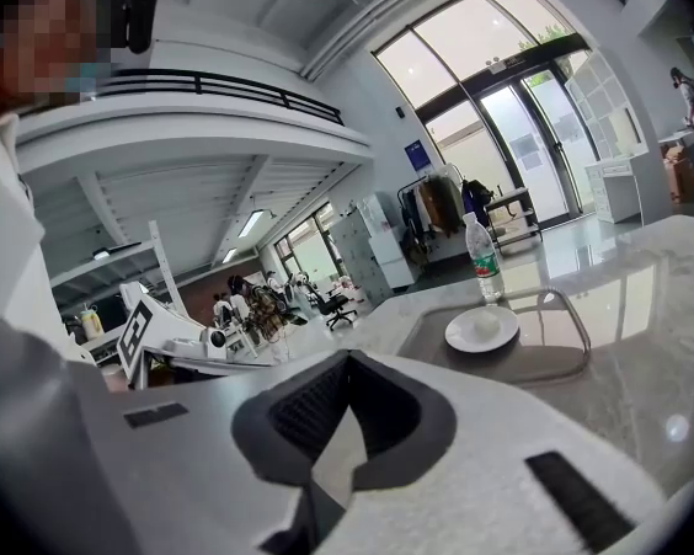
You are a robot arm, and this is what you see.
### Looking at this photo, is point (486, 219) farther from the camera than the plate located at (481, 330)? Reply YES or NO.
YES

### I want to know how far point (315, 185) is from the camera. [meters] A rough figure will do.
Roughly 3.89m.

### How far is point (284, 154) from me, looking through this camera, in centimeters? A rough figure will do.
It's roughly 196cm from the lens.

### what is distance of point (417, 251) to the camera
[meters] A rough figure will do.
Looks like 2.75m.

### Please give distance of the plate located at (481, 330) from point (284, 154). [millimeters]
Roughly 2546mm.

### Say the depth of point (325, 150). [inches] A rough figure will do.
89in, roughly.

